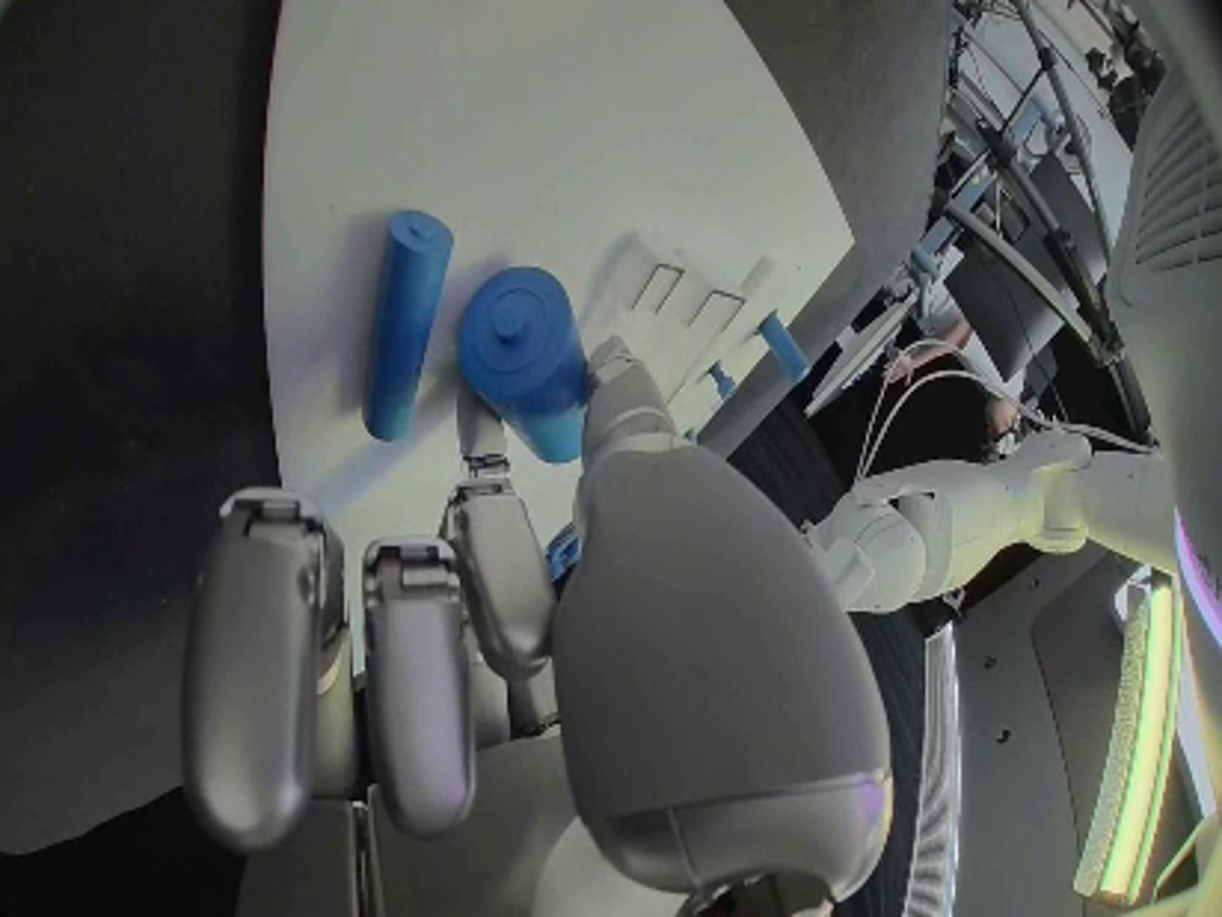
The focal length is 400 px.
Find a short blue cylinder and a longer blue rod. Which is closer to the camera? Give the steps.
Short blue cylinder: at (529, 351), depth ≈ 10.2 cm
Longer blue rod: at (404, 324), depth ≈ 8.1 cm
Depths: 8.1 < 10.2
Closer: longer blue rod
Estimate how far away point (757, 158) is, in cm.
12.7
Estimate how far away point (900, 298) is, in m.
1.22
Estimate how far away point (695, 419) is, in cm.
34.8
